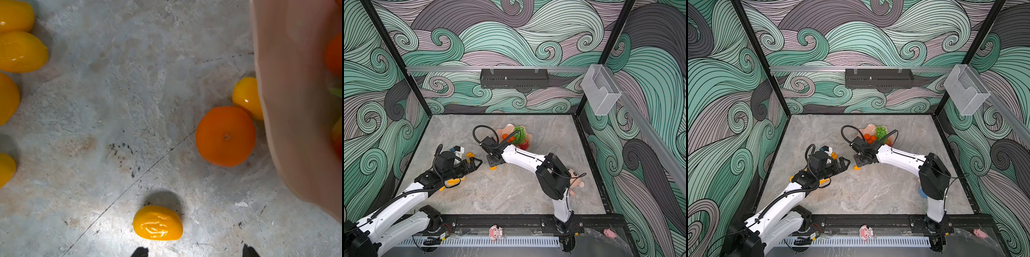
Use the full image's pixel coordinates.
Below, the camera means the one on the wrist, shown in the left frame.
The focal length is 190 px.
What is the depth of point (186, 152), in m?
0.159
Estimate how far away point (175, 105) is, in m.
0.157
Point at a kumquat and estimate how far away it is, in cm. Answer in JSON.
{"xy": [158, 223], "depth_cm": 14.1}
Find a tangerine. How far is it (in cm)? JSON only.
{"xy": [225, 136], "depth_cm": 13.0}
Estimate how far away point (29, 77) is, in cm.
15.1
